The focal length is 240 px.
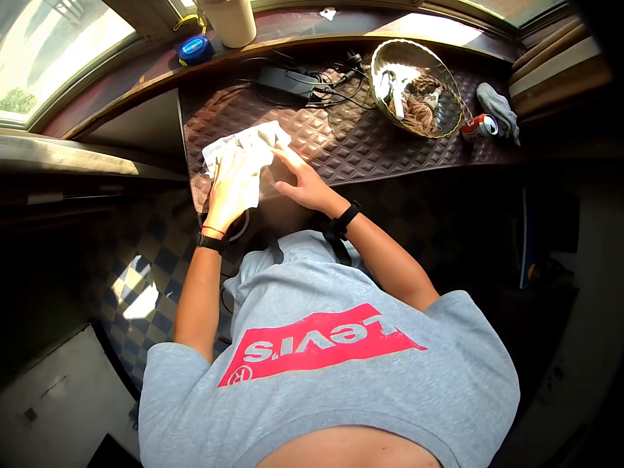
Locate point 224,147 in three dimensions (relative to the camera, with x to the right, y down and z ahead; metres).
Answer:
(-0.195, -0.197, 0.490)

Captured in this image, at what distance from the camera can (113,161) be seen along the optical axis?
501 millimetres

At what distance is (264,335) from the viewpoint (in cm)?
29.5

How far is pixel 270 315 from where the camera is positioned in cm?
33.7

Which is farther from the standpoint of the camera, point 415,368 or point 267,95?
point 267,95

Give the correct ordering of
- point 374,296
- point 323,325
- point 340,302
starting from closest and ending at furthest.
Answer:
point 323,325, point 340,302, point 374,296

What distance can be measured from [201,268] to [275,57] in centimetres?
49.5

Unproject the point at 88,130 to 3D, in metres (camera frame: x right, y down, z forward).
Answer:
(-0.629, -0.305, 0.408)

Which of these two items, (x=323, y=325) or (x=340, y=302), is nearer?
(x=323, y=325)

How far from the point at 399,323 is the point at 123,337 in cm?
235.8

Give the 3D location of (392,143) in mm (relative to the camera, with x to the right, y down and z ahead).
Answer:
(206, -221, 542)

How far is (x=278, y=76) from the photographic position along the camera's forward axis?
1.490 feet

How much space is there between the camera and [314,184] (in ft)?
1.475

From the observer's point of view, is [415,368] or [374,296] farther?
[374,296]

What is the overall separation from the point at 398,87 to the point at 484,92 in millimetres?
331

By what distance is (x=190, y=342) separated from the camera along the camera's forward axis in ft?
1.126

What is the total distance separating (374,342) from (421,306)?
0.187m

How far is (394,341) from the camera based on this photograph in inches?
9.45

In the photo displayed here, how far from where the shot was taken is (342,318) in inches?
11.77

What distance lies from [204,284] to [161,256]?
130.1 cm

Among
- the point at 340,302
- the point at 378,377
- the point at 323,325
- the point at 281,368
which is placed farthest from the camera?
the point at 340,302

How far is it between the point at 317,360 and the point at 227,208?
1.105 ft

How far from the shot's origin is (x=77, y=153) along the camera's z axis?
1.132 feet
